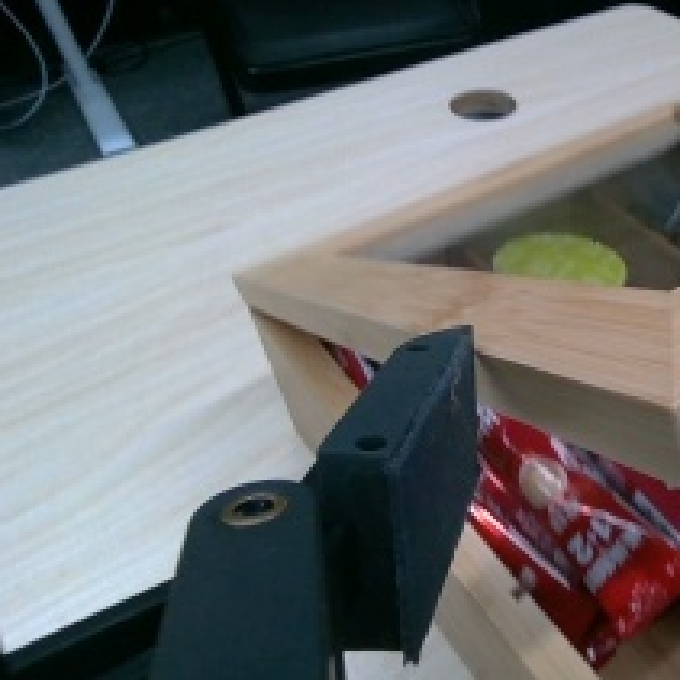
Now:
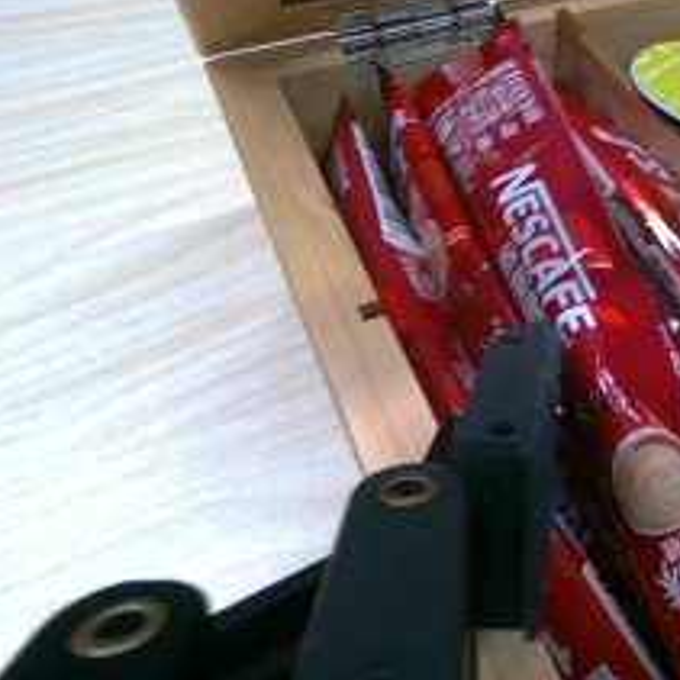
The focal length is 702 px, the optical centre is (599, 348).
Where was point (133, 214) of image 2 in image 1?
[171, 399]
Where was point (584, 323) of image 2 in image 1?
[493, 415]
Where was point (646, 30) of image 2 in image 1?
[501, 237]
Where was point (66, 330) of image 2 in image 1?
[147, 485]
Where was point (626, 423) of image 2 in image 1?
[520, 457]
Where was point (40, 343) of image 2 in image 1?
[132, 497]
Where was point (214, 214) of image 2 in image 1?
[228, 389]
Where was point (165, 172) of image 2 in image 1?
[185, 366]
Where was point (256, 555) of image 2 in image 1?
hidden
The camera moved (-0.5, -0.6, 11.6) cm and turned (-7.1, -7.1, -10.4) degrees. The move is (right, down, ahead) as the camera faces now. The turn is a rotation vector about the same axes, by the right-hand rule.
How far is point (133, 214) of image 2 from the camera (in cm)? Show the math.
Same point in image 1: (171, 399)
Lens distortion: small
Without the rotation = (171, 399) rotated by (7.1, 7.1, 10.4) degrees = (286, 246)
Parallax in x = 286 − 133 = 153 px
Pixels from centre = 286 − 599 = -313 px
Depth = (focal length × move right − pixels from centre × move ahead) ÷ parallax = (702 × (-0.5) − (-313) × 11.6) ÷ 153 = (-351 − (-3630.8)) ÷ 153 = 3279.8 ÷ 153 = 21.4 cm
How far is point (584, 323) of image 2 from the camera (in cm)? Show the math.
Same point in image 1: (493, 415)
Lens distortion: small
Without the rotation = (493, 415) rotated by (7.1, 7.1, 10.4) degrees = (578, 316)
Parallax in y = 316 − 323 = -7 px, too small to triangulate
Estimated depth ≈ 10.6 cm
